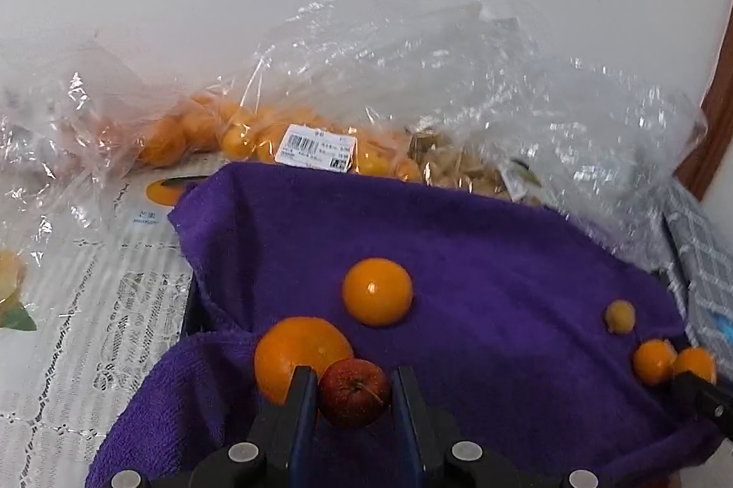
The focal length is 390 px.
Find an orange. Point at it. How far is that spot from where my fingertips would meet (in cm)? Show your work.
Where the fingertips would meet: at (352, 380), depth ≈ 13.1 cm
Orange: at (297, 341), depth ≈ 14.3 cm
Forward = object depth - fingertip depth = 14.3 - 13.1 = 1.2 cm
Right of the fingertips ≈ -2.1 cm
Down from the fingertips ≈ -1.2 cm
Straight-line distance = √(forward² + right² + down²) = √(1.2² + (-2.1)² + (-1.2)²) = 2.7 cm
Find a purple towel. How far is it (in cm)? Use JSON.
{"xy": [504, 341], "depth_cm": 21.2}
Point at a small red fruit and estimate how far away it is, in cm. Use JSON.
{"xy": [353, 398], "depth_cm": 10.8}
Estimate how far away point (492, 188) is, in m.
0.303
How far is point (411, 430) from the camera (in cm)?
8.5
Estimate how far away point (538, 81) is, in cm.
29.3
